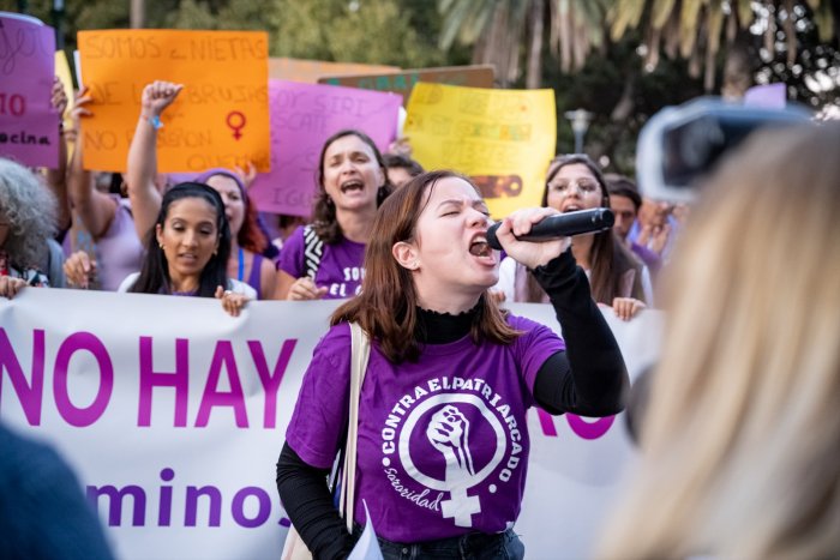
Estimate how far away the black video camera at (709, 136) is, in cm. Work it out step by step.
Edge pixels: (655, 200), (795, 105)
True size ≈ 16.0 cm
Apparent size = √((795 − 655)² + (200 − 105)²) = 169 px
Focal length ≈ 1120 px
Distance = focal length × true size ÷ apparent size = 1120 × 16.0 ÷ 169 = 106.0 cm
